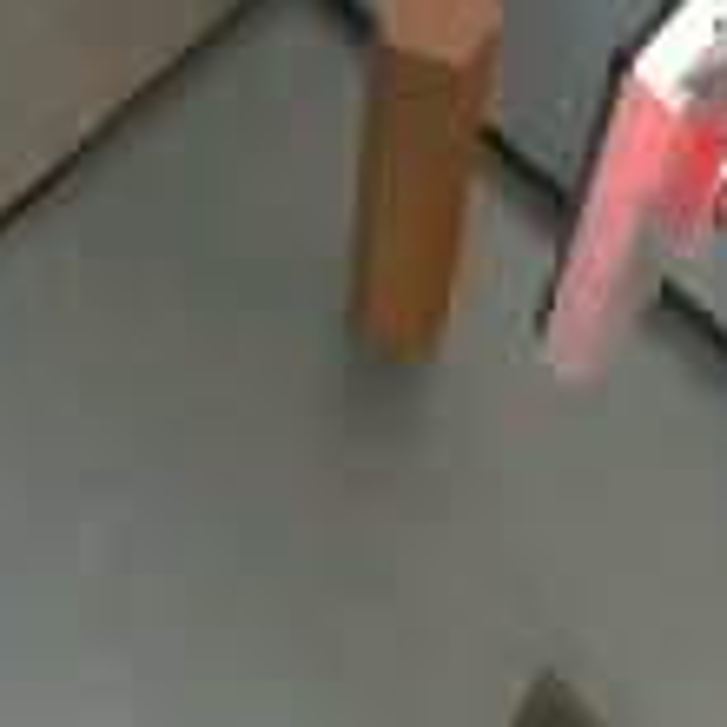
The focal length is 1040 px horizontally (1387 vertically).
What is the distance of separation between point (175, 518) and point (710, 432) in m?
0.167

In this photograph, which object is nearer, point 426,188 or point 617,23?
point 426,188

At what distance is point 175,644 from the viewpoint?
0.293 m

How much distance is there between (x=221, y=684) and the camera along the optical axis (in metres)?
0.289

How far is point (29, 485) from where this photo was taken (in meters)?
0.308

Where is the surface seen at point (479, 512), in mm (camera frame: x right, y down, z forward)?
(34, 33, 318)

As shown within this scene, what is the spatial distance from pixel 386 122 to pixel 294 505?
9.3 cm

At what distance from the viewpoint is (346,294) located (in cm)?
34.7

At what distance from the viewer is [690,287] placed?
0.340 m

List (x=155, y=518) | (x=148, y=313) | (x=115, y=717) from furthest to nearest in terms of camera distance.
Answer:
(x=148, y=313) > (x=155, y=518) > (x=115, y=717)

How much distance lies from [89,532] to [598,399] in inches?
6.34

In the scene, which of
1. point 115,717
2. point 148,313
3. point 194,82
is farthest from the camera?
point 194,82

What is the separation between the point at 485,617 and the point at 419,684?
0.025 meters

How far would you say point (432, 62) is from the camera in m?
0.256

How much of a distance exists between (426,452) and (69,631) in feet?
0.372

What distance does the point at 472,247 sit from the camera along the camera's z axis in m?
0.359

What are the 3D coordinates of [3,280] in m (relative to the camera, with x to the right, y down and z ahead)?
(-0.121, -0.021, 0.338)

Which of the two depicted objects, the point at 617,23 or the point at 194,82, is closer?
the point at 617,23

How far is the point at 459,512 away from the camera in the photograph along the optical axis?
317 millimetres

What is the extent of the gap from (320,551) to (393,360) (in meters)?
0.056

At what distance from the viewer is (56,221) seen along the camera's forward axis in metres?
0.350

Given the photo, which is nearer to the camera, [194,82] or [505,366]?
[505,366]

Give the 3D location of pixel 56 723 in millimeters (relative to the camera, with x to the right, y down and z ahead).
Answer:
(-84, 74, 281)
